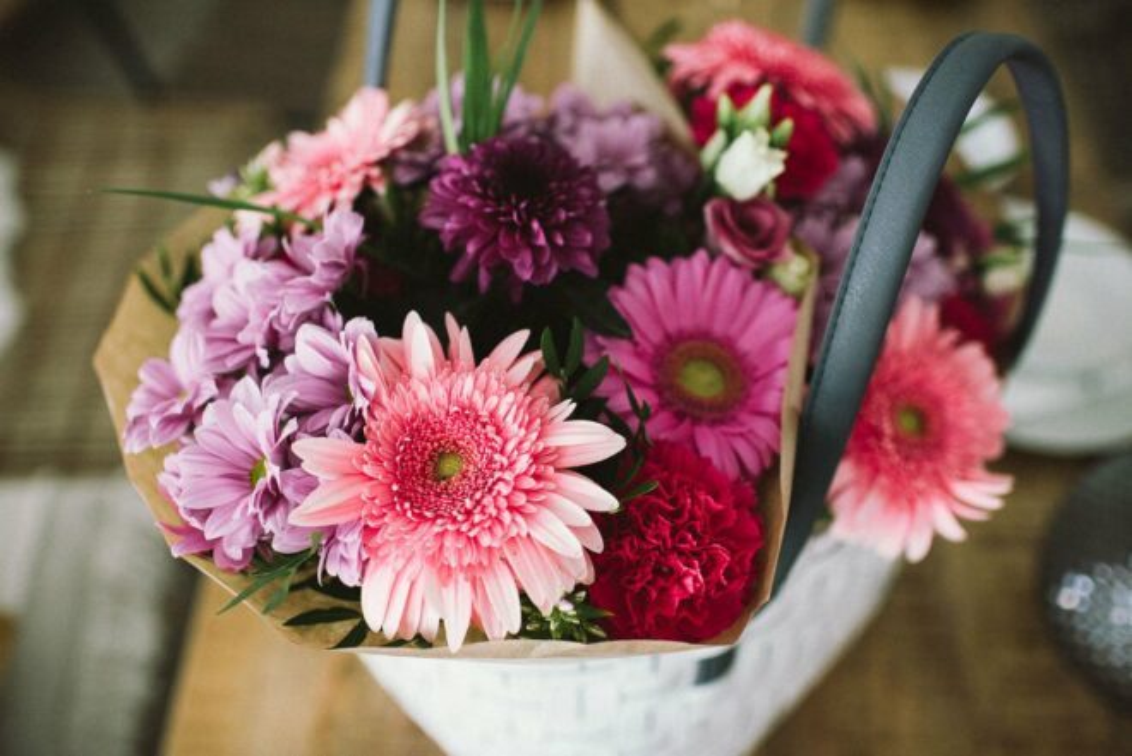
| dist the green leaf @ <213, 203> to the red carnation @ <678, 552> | 214 mm |
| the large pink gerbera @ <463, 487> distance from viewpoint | 416 mm |
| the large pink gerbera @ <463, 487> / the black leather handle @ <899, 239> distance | 165 mm |
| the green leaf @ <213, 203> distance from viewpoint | 460 mm |
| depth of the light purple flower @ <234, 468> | 433 mm |
